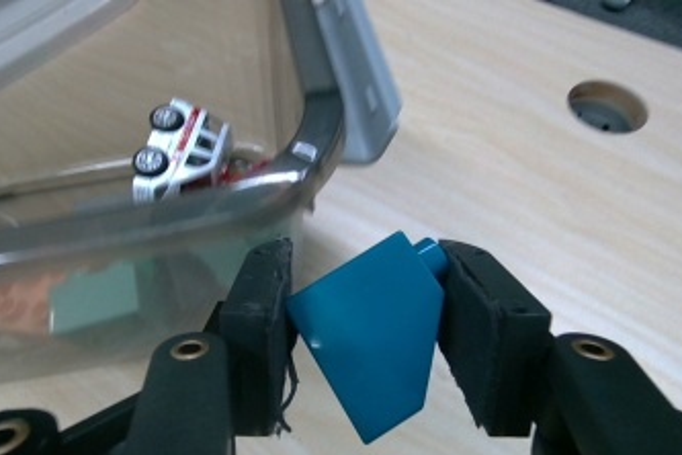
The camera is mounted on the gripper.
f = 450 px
<question>Say which is more distant from the camera: the white toy car or the blue plastic block.</question>
<answer>white toy car</answer>
<question>How far are the white toy car near [179, 140] and the blue plastic block near [369, 339] from each other (centimeters)? Digits only.</question>
<answer>17.2</answer>
<question>will need to grip the blue plastic block, how wide is it
I need it in centimeters. Digits only.</question>
<answer>2.7</answer>
